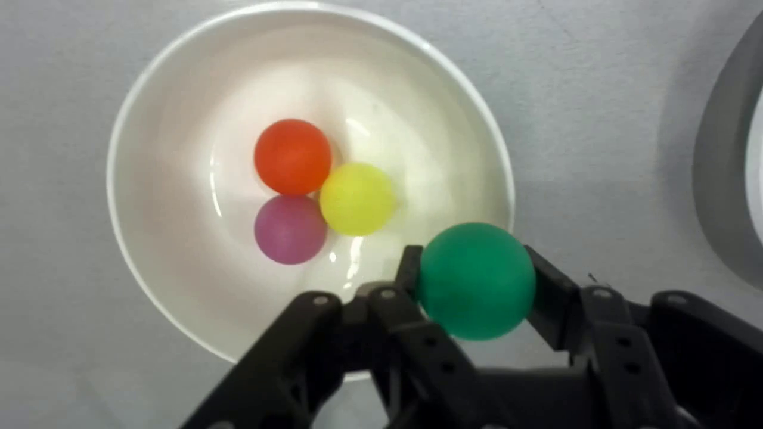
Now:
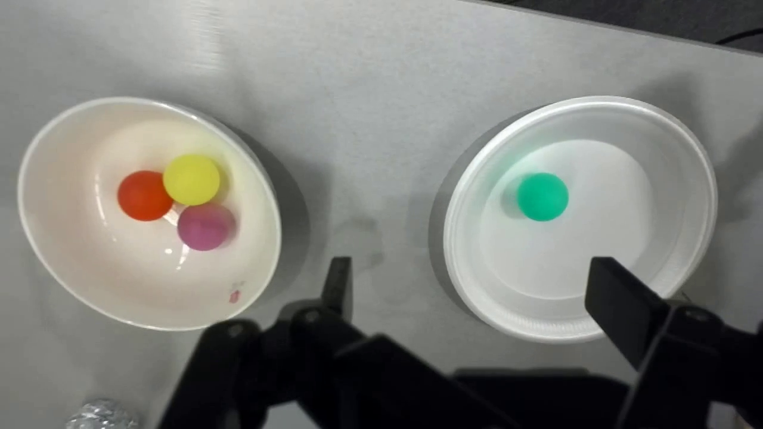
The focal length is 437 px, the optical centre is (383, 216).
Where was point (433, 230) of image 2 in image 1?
[704, 164]
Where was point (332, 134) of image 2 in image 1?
[534, 39]
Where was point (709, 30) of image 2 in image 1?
out of view
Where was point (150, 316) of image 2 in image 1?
hidden
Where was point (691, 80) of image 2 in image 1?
out of view
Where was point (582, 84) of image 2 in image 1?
out of view
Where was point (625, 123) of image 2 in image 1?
out of view
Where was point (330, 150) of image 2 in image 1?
[532, 66]
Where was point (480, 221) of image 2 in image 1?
out of view
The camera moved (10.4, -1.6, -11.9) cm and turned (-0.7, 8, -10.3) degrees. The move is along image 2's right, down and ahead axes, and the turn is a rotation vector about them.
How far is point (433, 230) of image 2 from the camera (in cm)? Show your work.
In image 1: (704, 164)
Lens distortion: small
Without the rotation = (704, 164) rotated by (0.7, -8, 10.3) degrees = (623, 211)
Shift in x = 623 − 433 = 190 px
Pixels from centre = 623 − 383 = 240 px
Depth = (focal length × move right − pixels from centre × move ahead) ÷ shift = (437 × 10.4 − 240 × (-11.9)) ÷ 190 = (4544.8 − (-2856)) ÷ 190 = 7400.8 ÷ 190 = 39.0 cm
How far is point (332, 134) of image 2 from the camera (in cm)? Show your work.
In image 1: (534, 39)
Lens distortion: small
Without the rotation = (534, 39) rotated by (0.7, -8, 10.3) degrees = (497, 64)
Shift in x = 497 − 332 = 165 px
Pixels from centre = 497 − 383 = 114 px
Depth = (focal length × move right − pixels from centre × move ahead) ÷ shift = (437 × 10.4 − 114 × (-11.9)) ÷ 165 = (4544.8 − (-1356.6)) ÷ 165 = 5901.4 ÷ 165 = 35.8 cm
